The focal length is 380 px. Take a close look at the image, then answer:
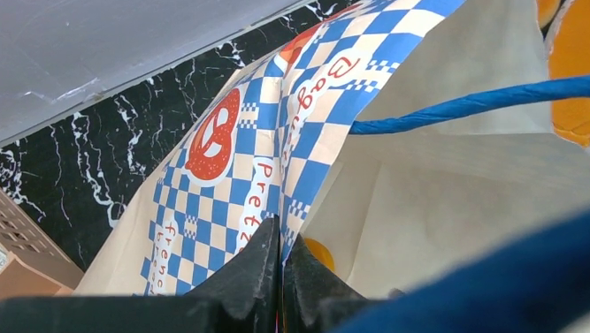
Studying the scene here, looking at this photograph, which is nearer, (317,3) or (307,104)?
(307,104)

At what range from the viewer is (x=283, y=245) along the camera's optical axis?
4.38 inches

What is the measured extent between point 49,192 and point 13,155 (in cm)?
8.2

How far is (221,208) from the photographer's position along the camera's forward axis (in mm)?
163

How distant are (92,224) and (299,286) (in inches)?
16.46

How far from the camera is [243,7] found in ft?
1.623

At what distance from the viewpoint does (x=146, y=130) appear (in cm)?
46.5

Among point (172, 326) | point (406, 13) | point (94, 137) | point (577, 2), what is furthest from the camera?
point (94, 137)

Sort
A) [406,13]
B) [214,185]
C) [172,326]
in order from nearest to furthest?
[172,326], [406,13], [214,185]

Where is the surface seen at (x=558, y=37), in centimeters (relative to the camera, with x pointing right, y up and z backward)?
(26.3, 12.9, -38.9)

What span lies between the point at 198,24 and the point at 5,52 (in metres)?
0.218

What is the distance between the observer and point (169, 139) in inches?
17.98

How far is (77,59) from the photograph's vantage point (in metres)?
0.460

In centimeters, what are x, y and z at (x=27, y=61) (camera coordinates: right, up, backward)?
(-31.0, 12.2, -43.5)

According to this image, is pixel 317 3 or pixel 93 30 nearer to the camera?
pixel 93 30

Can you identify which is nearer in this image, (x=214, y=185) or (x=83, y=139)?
(x=214, y=185)

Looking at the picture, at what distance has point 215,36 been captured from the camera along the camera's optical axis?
50.1 cm

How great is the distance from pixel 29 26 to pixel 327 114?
0.434 m

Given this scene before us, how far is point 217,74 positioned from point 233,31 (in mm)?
67

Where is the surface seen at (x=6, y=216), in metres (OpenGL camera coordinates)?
(-0.313, -0.055, -0.401)

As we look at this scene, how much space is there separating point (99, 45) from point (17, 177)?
195 mm

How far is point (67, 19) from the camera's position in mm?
415

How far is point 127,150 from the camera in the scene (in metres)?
0.458
